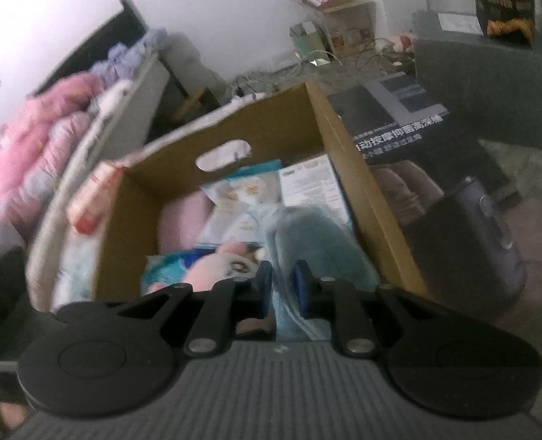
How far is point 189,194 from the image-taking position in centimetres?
37.9

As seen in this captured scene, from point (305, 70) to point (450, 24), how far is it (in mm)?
1002

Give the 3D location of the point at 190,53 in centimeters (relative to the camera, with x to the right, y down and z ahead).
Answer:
(-57.4, -113.4, 152.9)

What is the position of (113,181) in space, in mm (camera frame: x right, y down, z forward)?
(-357, -82, 525)

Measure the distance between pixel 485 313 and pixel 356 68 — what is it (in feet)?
4.664

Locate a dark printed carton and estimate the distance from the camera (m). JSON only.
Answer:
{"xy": [404, 129], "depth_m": 0.401}

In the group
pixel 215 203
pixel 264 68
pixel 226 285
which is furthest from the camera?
pixel 264 68

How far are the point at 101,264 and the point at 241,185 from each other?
7.92 inches

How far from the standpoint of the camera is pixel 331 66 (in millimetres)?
1359

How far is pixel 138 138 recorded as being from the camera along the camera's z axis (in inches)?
43.17

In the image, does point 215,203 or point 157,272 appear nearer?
point 157,272

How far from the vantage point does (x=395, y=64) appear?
1028 mm

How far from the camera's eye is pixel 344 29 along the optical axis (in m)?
1.164

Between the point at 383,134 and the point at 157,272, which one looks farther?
the point at 383,134

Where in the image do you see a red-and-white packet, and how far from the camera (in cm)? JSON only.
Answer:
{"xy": [94, 196], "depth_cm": 49.5}

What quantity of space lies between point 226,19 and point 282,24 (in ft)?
1.233

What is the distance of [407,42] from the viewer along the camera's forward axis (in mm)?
961

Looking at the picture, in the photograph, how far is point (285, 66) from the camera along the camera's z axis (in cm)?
155.4

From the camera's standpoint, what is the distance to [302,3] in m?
1.179
